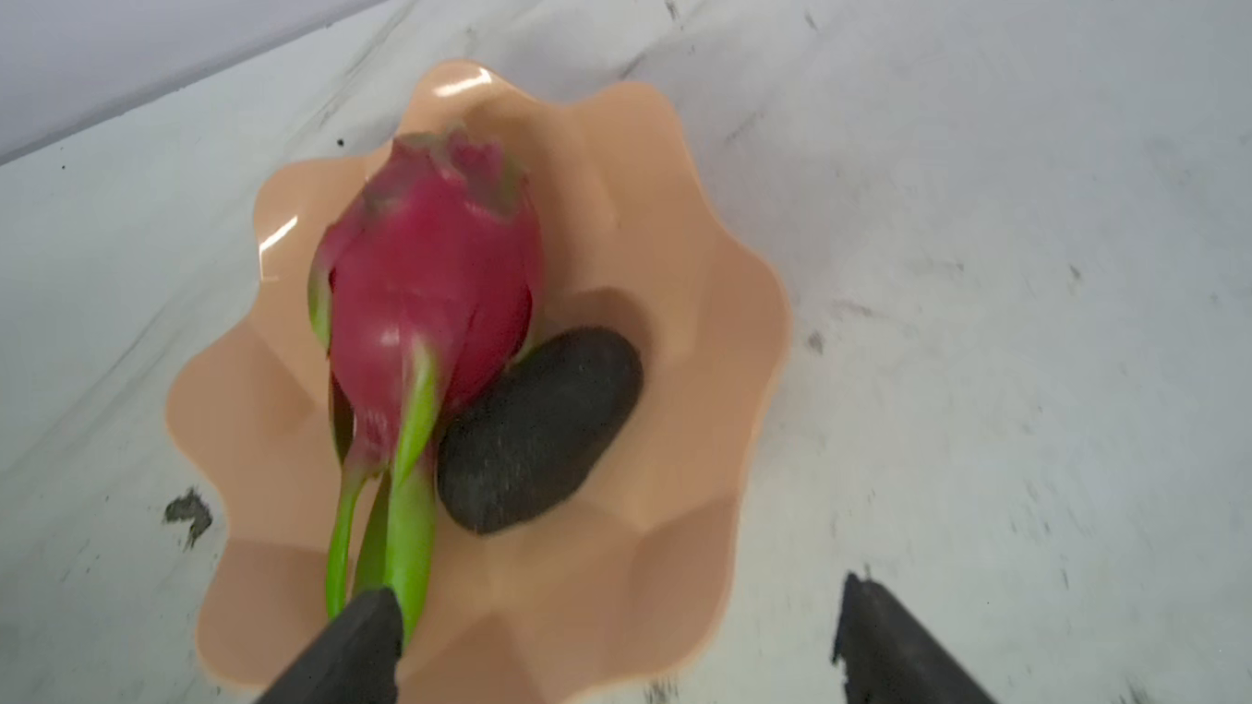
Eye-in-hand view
1. What would the blackish bumpy oval fruit located at column 522, row 444 measure tip to tip? No need to be exact.
9 cm.
2. I need the width of the blackish bumpy oval fruit located at column 522, row 444. No need to be exact.
5 cm.
3. How far does the blackish bumpy oval fruit located at column 522, row 444 lie from the point of view of this shot? No need to be exact.
24 cm.
